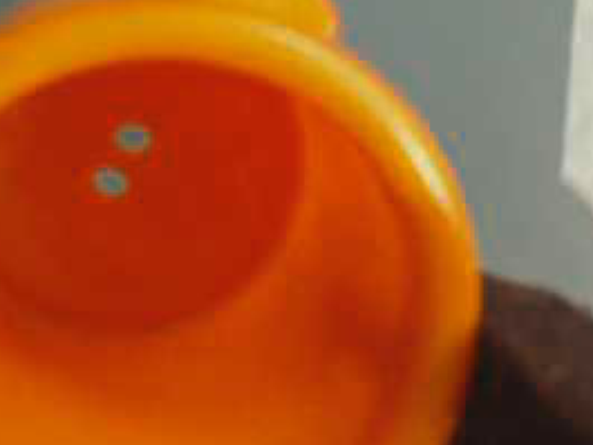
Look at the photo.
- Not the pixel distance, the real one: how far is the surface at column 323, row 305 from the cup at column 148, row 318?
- 24 mm
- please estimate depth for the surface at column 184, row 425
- 152 mm
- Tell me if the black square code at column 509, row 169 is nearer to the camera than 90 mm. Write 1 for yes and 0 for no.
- I'd need a view that shows the black square code, and this one doesn't.
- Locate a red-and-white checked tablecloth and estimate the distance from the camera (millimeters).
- I'd need a view that shows the red-and-white checked tablecloth, and this one doesn't.
